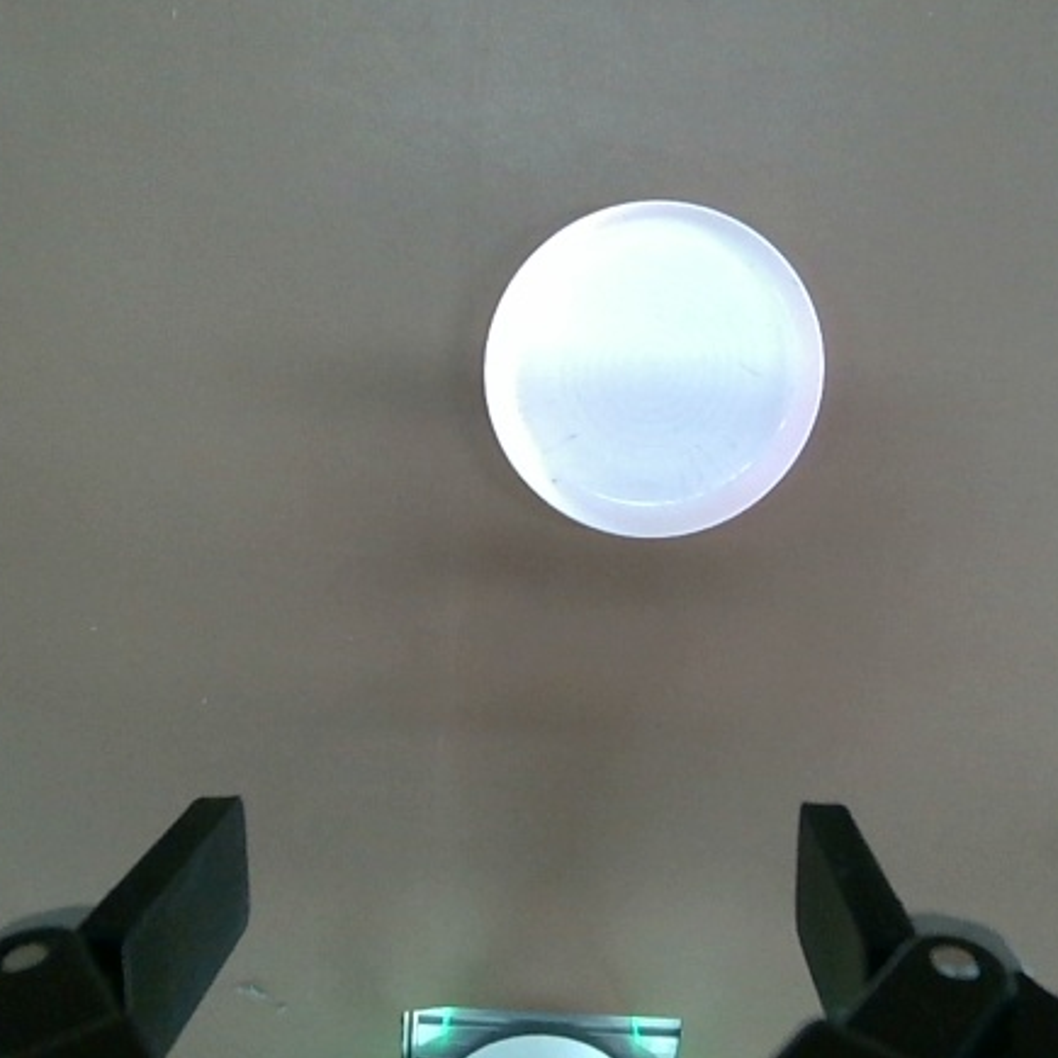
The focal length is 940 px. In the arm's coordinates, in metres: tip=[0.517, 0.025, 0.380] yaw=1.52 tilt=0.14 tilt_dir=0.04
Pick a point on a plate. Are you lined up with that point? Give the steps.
Plate: at (653, 358)
Going straight down, the gripper lands at: (556, 420)
Gap right in the image: about 0.054 m
Gap up in the image: about 0.034 m
Image right, in the arm's axes = (cos(yaw), sin(yaw)) = (cos(1.52), sin(1.52)) = (0.051, 0.999)
Image up, in the arm's axes = (-sin(yaw), cos(yaw)) = (-0.999, 0.051)
Move = gap right * image right + gap up * image up = 0.054 * (0.051, 0.999) + 0.034 * (-0.999, 0.051) = (-0.031, 0.056) m
New position = tip + move = (0.517, 0.025) + (-0.031, 0.056) = (0.486, 0.081) m
Distance to move = sqrt((-0.031)^2 + 0.056^2) = 0.064 m
Lined up (within 0.02 m)? 0.064 >= 0.02, so no
